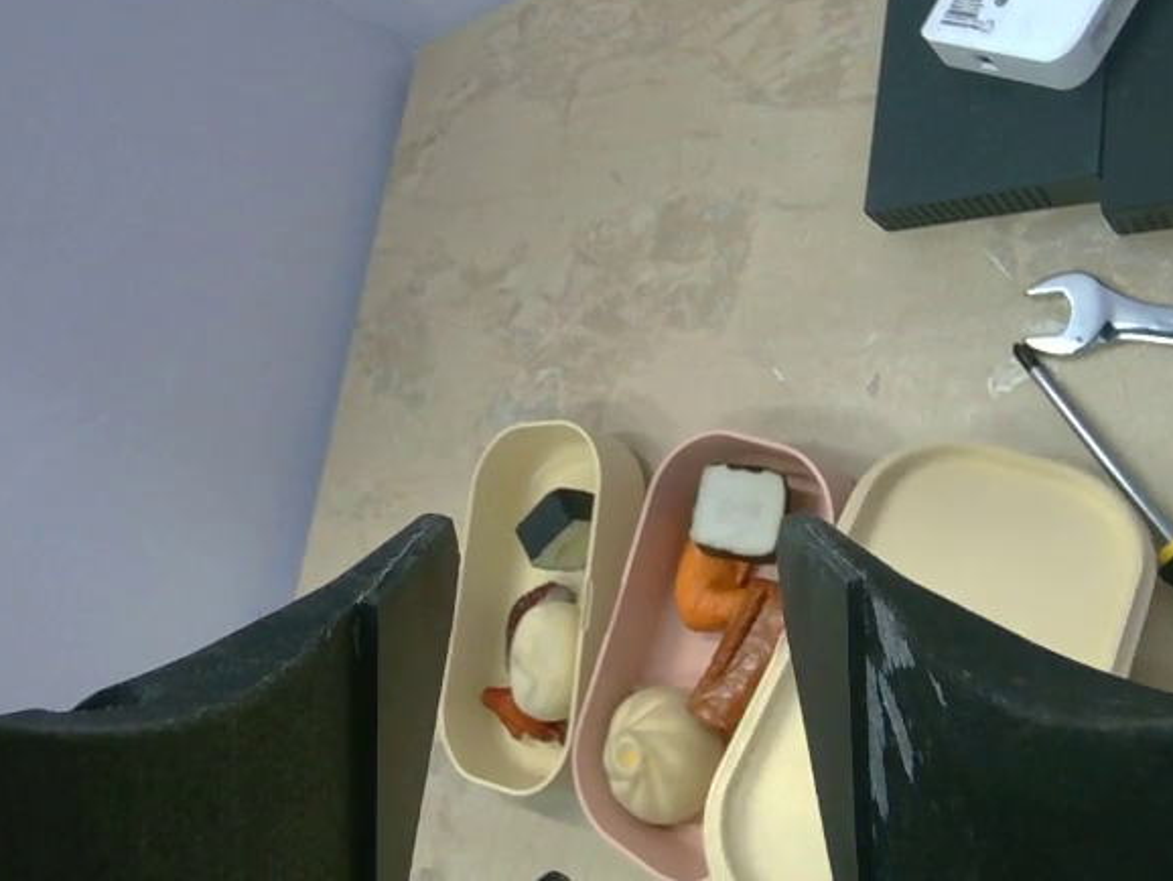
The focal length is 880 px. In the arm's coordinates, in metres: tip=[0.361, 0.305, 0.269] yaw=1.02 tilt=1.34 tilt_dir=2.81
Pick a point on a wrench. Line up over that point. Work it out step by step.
Wrench: pixel (1105, 313)
Spot straight below the gripper: (1085, 696)
Offset right in the image ~ 0.040 m
Offset up in the image ~ 0.137 m
Image right, in the arm's axes = (cos(yaw), sin(yaw)) = (cos(1.02), sin(1.02)) = (0.523, 0.852)
Image up, in the arm's axes = (-sin(yaw), cos(yaw)) = (-0.852, 0.523)
Move = offset right * image right + offset up * image up = 0.040 * (0.523, 0.852) + 0.137 * (-0.852, 0.523) = (-0.096, 0.106) m
Goal = tip + move = (0.361, 0.305) + (-0.096, 0.106) = (0.265, 0.411) m
Distance to move = sqrt((-0.096)**2 + 0.106**2) = 0.143 m
Lined up already (within 0.02 m)? 0.143 >= 0.02, so no
